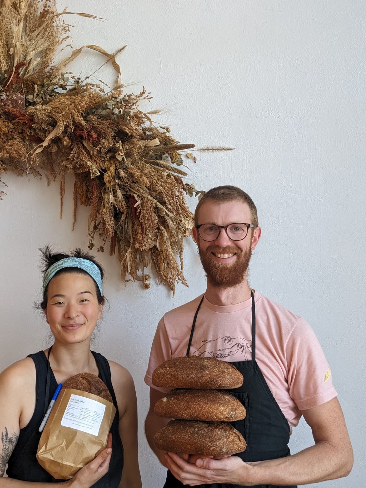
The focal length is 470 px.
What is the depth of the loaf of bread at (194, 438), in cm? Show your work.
Edges: (154, 436), (246, 442)
Physical span ≈ 26.7 cm
Apparent span = √((246 - 154)² + (442 - 436)²) = 92 px
Depth = focal length · physical span / apparent span = 470 · 26.7 / 92 = 136.4 cm
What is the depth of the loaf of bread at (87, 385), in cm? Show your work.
Edges: (62, 385), (112, 399)
Physical span ≈ 17.2 cm
Apparent span = √((112 - 62)² + (399 - 385)²) = 52 px
Depth = focal length · physical span / apparent span = 470 · 17.2 / 52 = 155.5 cm
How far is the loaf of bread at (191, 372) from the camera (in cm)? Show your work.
Edges: (151, 374), (242, 375)
Physical span ≈ 27.3 cm
Apparent span = √((242 - 151)² + (375 - 374)²) = 91 px
Depth = focal length · physical span / apparent span = 470 · 27.3 / 91 = 141.0 cm
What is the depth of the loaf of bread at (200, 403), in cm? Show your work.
Edges: (155, 403), (245, 409)
Physical span ≈ 26.6 cm
Apparent span = √((245 - 155)² + (409 - 403)²) = 90 px
Depth = focal length · physical span / apparent span = 470 · 26.6 / 90 = 138.9 cm
